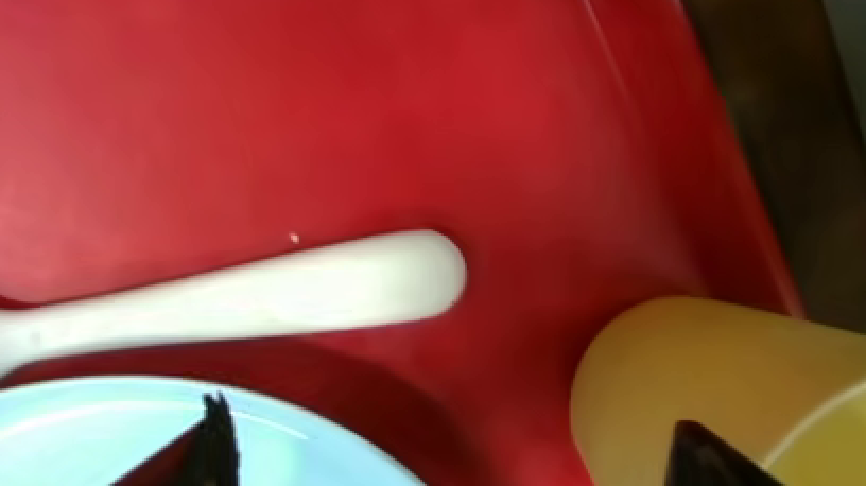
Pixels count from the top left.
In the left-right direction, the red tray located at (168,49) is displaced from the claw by 6.5 centimeters to the left.
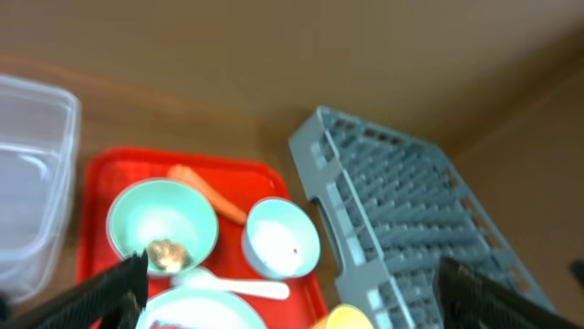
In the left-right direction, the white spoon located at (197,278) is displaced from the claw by 11.5 centimeters to the left.
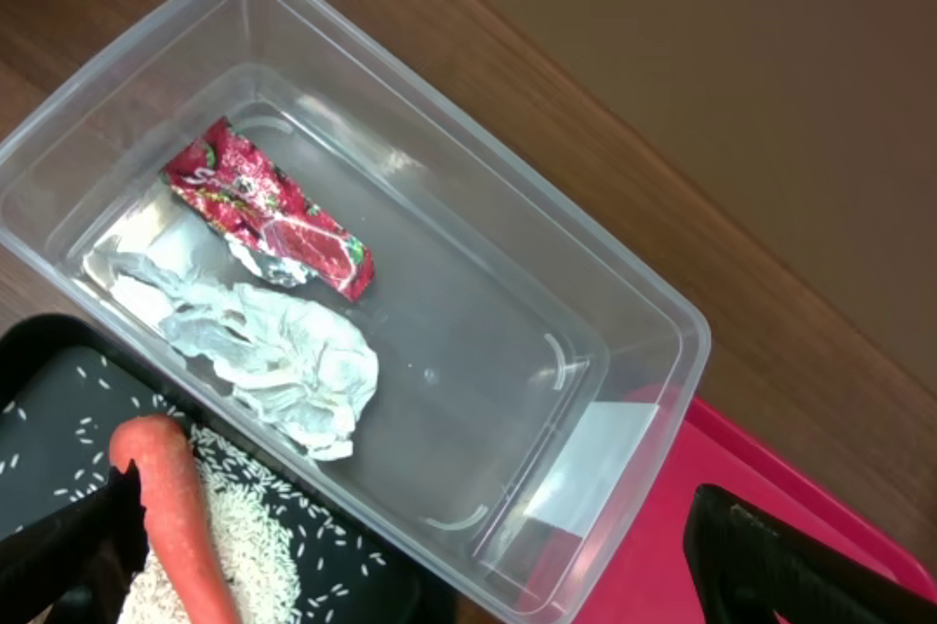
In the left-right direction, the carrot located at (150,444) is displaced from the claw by 13.4 centimeters to the left.
